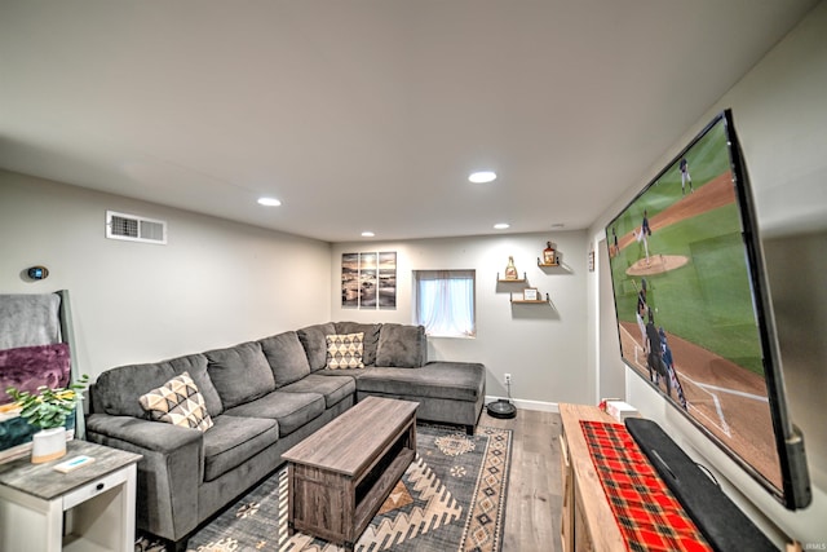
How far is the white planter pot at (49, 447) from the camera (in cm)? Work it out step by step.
Edge pixels: (48, 429), (48, 462)
True size ≈ 17.7 cm
Size in pixels = 462 - 429 = 33 px
Focal length ≈ 310 px
Depth = focal length · true size / size in pixels = 310 · 17.7 / 33 = 166.3 cm
